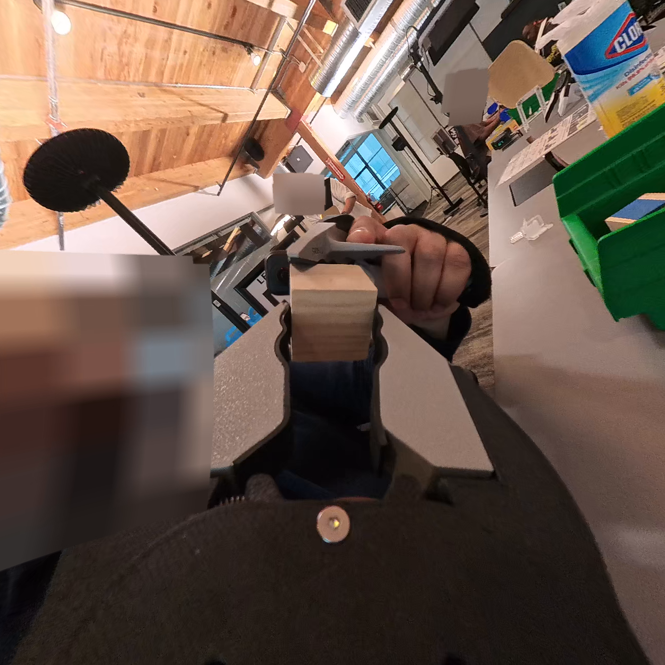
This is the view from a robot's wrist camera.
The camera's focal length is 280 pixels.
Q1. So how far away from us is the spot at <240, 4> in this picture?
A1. 2906 millimetres

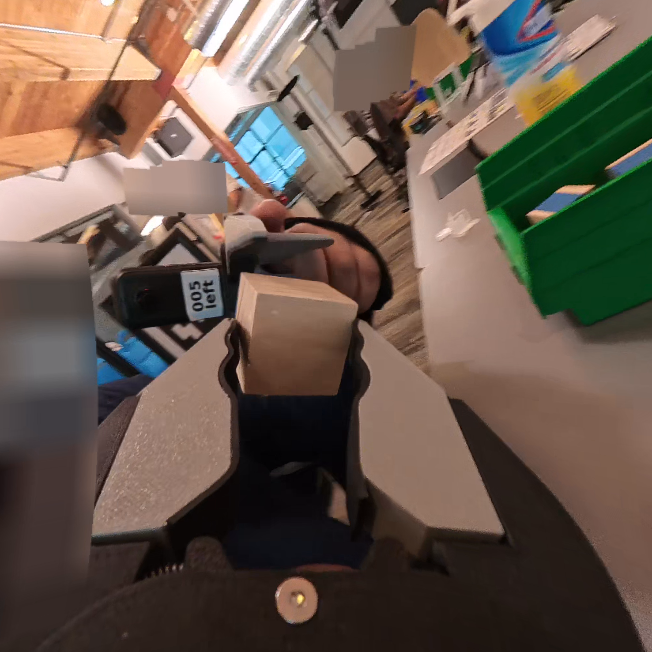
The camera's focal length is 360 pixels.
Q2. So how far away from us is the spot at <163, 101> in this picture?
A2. 4641 millimetres

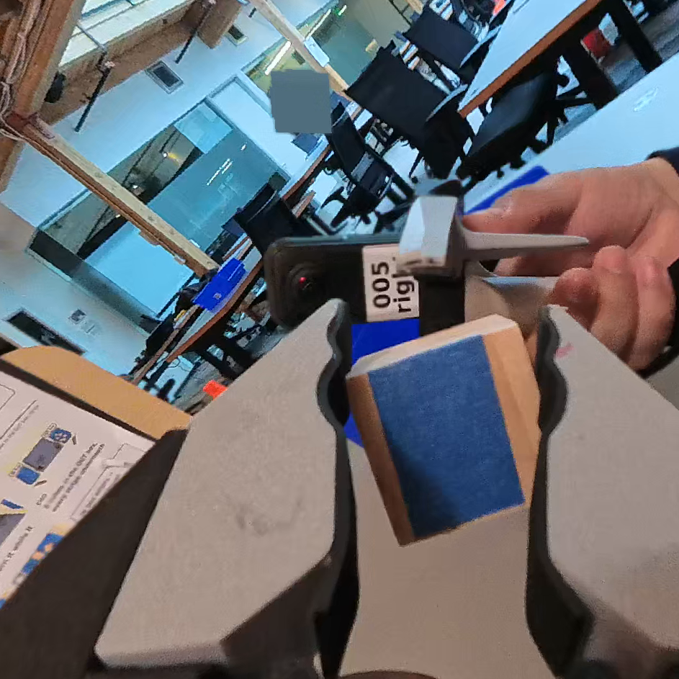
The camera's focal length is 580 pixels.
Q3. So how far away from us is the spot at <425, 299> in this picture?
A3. 253 millimetres

